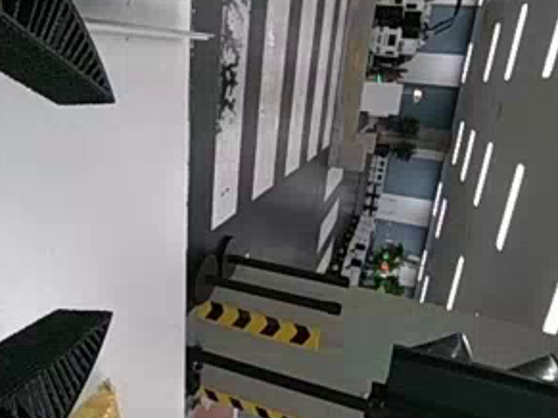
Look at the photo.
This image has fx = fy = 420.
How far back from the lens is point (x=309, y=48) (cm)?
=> 418.4
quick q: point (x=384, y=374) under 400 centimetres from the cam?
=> yes
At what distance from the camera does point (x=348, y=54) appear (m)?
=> 6.504
